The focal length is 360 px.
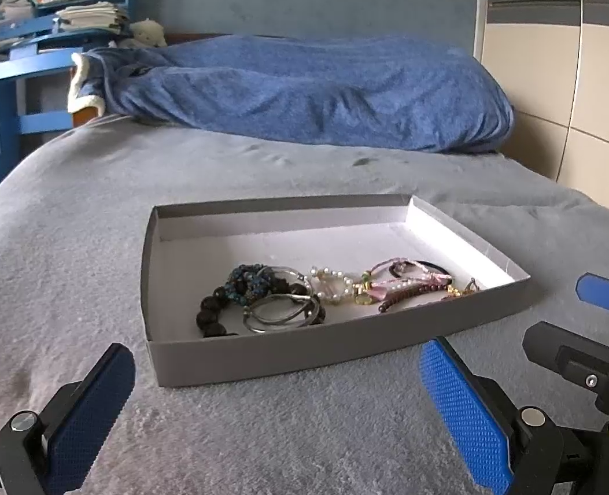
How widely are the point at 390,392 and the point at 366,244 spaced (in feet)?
0.621

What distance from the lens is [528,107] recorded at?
146.7 cm

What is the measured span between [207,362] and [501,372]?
192 mm

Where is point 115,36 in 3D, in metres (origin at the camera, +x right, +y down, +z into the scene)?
(-0.701, -0.804, 1.037)

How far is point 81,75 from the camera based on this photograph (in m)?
0.745

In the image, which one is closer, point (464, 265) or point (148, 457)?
point (148, 457)

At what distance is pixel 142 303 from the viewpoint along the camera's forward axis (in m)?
0.184

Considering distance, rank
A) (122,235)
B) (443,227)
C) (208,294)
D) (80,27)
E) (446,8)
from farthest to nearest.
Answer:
1. (446,8)
2. (80,27)
3. (443,227)
4. (122,235)
5. (208,294)

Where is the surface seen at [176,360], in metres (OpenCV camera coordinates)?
(-0.064, 0.058, 0.166)

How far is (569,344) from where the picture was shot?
110 millimetres

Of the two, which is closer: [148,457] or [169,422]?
[148,457]

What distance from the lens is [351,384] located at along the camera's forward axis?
0.644 feet

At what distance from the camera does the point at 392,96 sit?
3.348ft

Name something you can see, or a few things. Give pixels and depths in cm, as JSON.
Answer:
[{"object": "grey bedspread", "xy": [256, 476], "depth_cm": 13.8}]

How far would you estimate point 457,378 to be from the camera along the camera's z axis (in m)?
0.089

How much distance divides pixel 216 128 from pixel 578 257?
2.906 feet

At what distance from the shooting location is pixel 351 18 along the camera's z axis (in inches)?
61.26

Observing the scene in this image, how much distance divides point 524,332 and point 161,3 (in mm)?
1864
